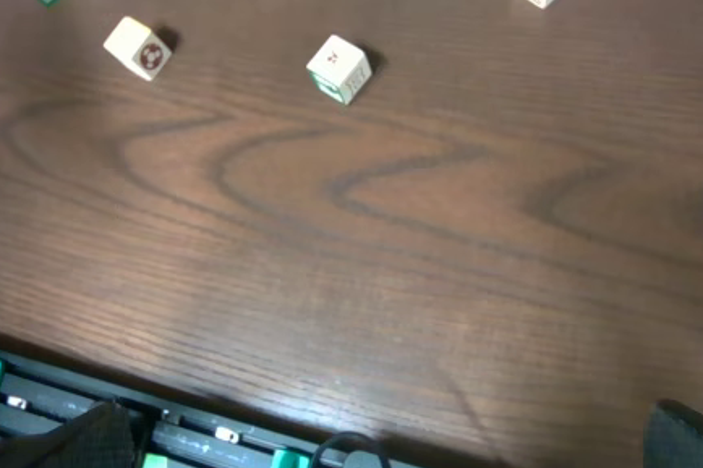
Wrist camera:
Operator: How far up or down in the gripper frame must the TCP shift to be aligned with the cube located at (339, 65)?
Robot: Up: 3.7 centimeters.
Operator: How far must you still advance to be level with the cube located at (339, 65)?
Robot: Roughly 30.9 centimeters.
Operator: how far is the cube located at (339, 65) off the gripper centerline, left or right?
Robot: Left: 3.0 centimeters.
